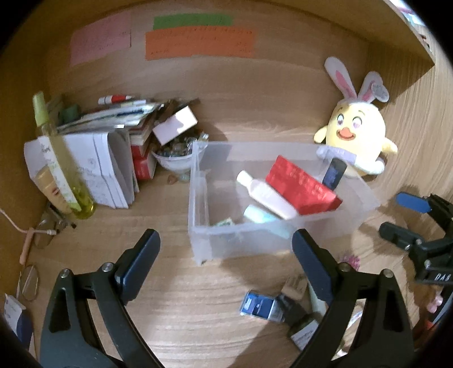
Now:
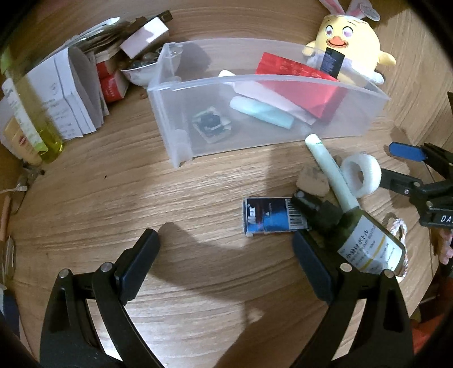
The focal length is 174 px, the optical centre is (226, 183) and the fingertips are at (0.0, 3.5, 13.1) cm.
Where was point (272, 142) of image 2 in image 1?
[272, 251]
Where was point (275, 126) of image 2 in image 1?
[277, 237]
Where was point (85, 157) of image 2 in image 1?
[118, 231]
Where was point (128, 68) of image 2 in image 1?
[159, 154]
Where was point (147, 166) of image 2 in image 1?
[175, 259]
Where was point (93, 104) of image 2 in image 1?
[127, 183]
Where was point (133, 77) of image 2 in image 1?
[163, 163]
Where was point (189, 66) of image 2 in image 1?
[213, 163]
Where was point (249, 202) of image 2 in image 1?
[249, 294]
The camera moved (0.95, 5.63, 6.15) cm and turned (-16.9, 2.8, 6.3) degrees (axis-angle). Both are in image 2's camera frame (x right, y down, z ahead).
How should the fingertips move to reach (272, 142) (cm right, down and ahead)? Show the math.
Match in image 1: (272, 251)
Lens distortion: too large to triangulate
Depth by eye ~ 16.2 cm
Right of the camera ~ 4.5 cm
Down from the camera ~ -4.0 cm
Offset = (right, down, depth) - fingertips = (4.5, -4.0, 16.2) - (0.0, 3.5, 13.1) = (4.5, -7.5, 3.1) cm
Is that point where the fingertips would close? no
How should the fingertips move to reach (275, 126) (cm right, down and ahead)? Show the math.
Match in image 1: (277, 237)
Lens distortion: too large to triangulate
Depth by eye ~ 14.3 cm
Right of the camera ~ 4.3 cm
Down from the camera ~ -5.0 cm
Offset = (right, down, depth) - fingertips = (4.3, -5.0, 14.3) - (0.0, 3.5, 13.1) = (4.3, -8.5, 1.2) cm
Is that point where the fingertips would close? no
